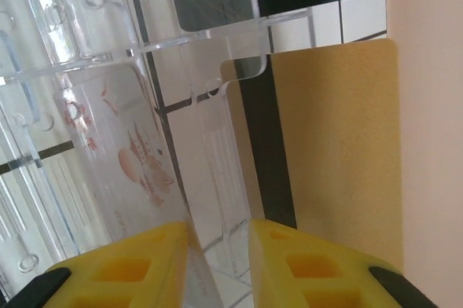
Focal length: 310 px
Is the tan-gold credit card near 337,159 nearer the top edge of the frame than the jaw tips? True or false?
True.
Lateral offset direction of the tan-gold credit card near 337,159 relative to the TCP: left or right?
Confirmed: right.
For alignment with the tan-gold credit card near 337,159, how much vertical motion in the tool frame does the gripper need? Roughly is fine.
Moving 2 cm up aligns it.
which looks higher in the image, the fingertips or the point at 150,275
The fingertips are higher in the image.
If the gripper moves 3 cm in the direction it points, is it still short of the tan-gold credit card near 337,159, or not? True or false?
false
